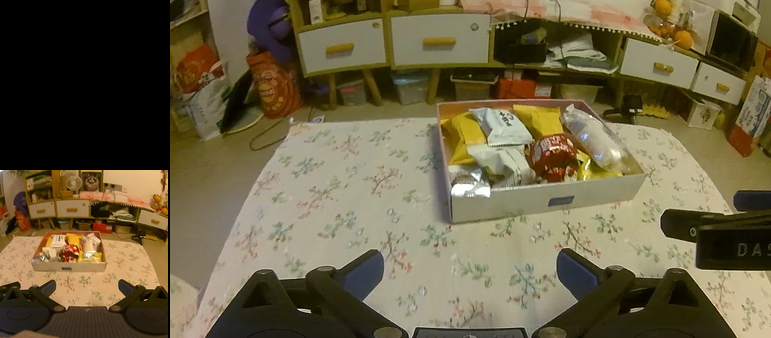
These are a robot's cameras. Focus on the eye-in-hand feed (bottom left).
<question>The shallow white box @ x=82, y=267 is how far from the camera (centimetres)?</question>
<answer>It's about 29.7 centimetres away.</answer>
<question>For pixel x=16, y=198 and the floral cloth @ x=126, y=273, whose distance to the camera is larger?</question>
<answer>Pixel x=16, y=198, by depth.</answer>
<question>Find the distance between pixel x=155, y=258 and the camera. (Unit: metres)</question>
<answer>About 0.815 metres.</answer>
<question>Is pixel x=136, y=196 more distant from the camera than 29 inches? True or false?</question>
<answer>True.</answer>
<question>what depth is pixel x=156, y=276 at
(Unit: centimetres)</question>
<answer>Depth: 28.7 centimetres.</answer>
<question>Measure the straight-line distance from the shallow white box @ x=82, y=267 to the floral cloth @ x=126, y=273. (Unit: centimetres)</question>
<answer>Estimated: 15.5 centimetres.</answer>
